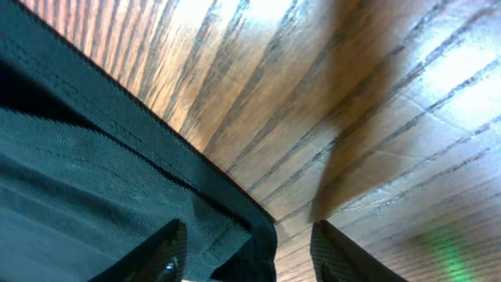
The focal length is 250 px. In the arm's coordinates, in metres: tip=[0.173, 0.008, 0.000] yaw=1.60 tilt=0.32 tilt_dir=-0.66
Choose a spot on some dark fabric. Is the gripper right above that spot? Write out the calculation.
Dark fabric: pixel (103, 175)
Spot straight below the gripper: (252, 213)
Gap right in the image ≈ -0.061 m
Gap up in the image ≈ 0.012 m
Image right, in the arm's axes = (cos(yaw), sin(yaw)) = (cos(1.60), sin(1.60)) = (-0.029, 1.000)
Image up, in the arm's axes = (-sin(yaw), cos(yaw)) = (-1.000, -0.029)
Move = gap right × image right + gap up × image up = -0.061 × (-0.029, 1.000) + 0.012 × (-1.000, -0.029) = (-0.010, -0.061) m
Goal = tip + move = (0.173, 0.008) + (-0.010, -0.061) = (0.163, -0.053) m
Distance to move = √((-0.010)² + (-0.061)²) = 0.062 m
Lined up (within 0.02 m)? 0.062 ≥ 0.02, so no
